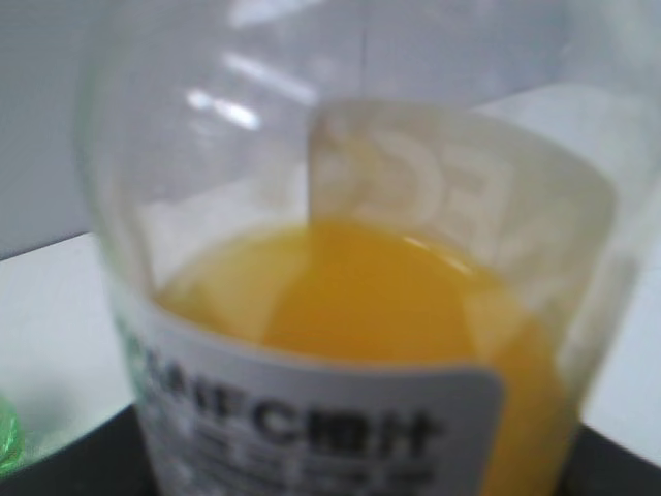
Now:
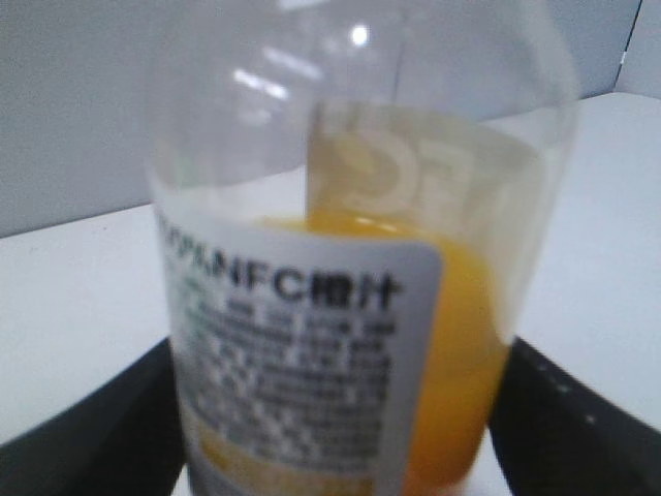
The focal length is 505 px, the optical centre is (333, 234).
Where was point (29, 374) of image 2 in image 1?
[90, 350]
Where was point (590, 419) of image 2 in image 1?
on the gripper
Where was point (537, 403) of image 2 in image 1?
on the gripper
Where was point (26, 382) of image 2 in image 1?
[89, 356]
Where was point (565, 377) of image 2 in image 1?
on the gripper
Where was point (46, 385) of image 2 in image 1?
[104, 357]
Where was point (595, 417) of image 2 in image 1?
on the gripper
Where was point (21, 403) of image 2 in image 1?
[88, 370]
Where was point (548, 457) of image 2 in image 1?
on the gripper
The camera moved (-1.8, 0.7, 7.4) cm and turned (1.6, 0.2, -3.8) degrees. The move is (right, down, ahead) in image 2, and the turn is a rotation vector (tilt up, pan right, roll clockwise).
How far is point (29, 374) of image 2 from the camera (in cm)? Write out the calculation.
Same point in image 1: (90, 350)
Lens distortion: small
Corrected for the turn = (90, 350) rotated by (-1.6, -0.2, 3.8) degrees = (79, 349)
Disparity in x = 79 - 29 = 50 px
Pixels from centre = 79 - 333 = -254 px
Depth = (focal length * move right - pixels from centre * move ahead) / disparity = (505 * (-1.8) - (-254) * 7.4) / 50 = (-909 - (-1879.6)) / 50 = 970.6 / 50 = 19.4 cm
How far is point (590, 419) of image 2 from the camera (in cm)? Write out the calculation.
Same point in image 1: it moves with the camera, so can't triangulate
Depth ~ 8.1 cm
